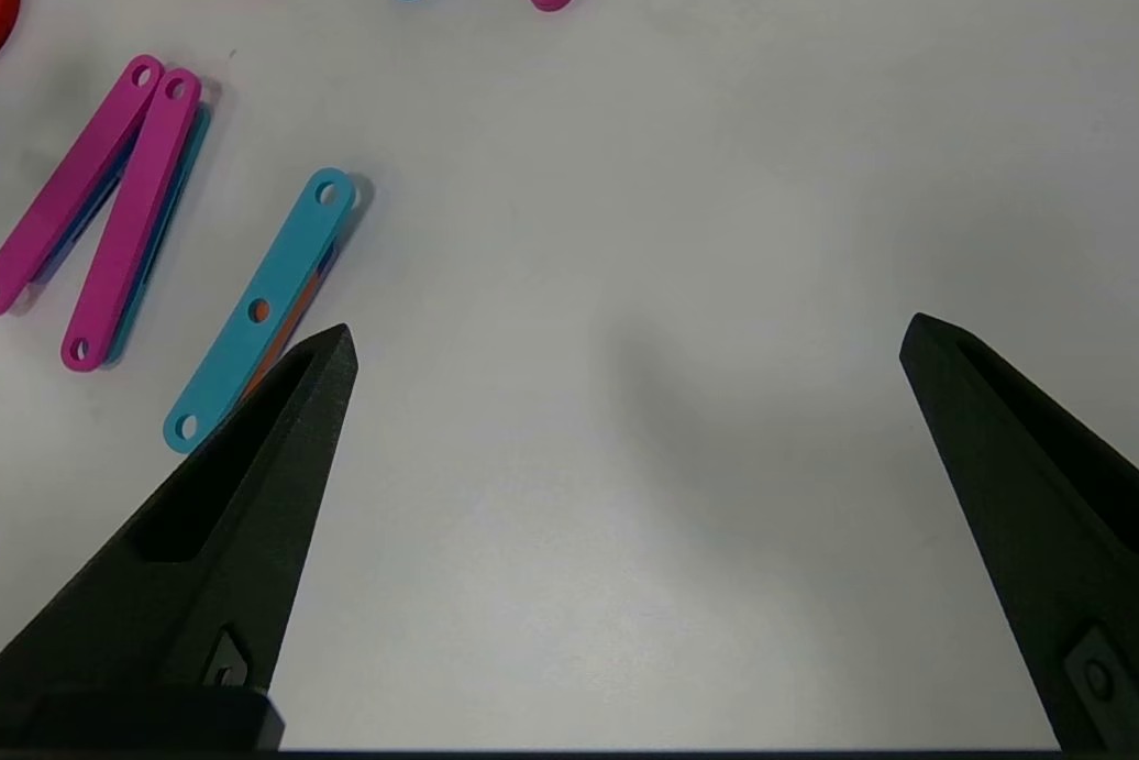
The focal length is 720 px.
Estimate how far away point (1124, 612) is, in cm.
7.3
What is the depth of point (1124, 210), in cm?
20.8
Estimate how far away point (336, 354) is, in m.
0.117
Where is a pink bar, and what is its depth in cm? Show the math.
Location: (155, 156)
Edge pixels: (77, 371), (186, 70)
Apparent size = sqrt((186 - 77)^2 + (371 - 70)^2) = 320 px
True size: about 12.9 cm
Distance from the camera = focal length * true size / apparent size = 720 * 12.9 / 320 = 29.0 cm
